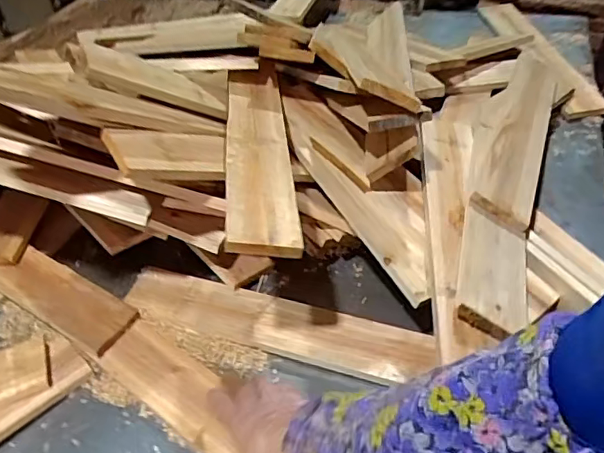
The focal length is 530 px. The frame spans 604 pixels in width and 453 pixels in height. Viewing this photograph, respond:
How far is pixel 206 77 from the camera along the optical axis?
2.734 ft

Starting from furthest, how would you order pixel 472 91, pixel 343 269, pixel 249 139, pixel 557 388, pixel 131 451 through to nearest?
pixel 472 91 > pixel 343 269 > pixel 249 139 > pixel 131 451 > pixel 557 388

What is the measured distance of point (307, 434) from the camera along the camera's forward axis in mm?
493

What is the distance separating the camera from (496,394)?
351mm

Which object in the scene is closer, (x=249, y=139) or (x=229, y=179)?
(x=229, y=179)

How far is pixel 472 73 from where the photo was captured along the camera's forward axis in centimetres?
109.8

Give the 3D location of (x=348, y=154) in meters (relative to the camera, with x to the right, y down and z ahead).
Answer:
(0.067, -0.105, 0.789)

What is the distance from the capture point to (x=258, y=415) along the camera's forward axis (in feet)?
1.892

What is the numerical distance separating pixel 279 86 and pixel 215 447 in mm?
540

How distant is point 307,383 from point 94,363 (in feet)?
0.916

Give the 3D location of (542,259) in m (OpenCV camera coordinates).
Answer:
(0.306, 0.042, 0.703)

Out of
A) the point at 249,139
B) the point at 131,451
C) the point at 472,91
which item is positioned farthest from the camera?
the point at 472,91

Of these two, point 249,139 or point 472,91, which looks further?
point 472,91

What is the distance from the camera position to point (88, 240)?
0.821 metres

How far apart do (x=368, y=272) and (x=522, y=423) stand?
1.516 ft

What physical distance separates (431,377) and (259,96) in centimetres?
58.8

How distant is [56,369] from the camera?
67.2 cm

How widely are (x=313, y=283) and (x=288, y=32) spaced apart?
389mm

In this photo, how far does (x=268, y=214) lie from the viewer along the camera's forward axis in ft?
1.903

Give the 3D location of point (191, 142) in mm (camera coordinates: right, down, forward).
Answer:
(-144, -110, 688)

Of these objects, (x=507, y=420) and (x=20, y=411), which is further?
(x=20, y=411)

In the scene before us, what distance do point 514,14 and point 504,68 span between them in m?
0.283

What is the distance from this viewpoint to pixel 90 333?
692mm
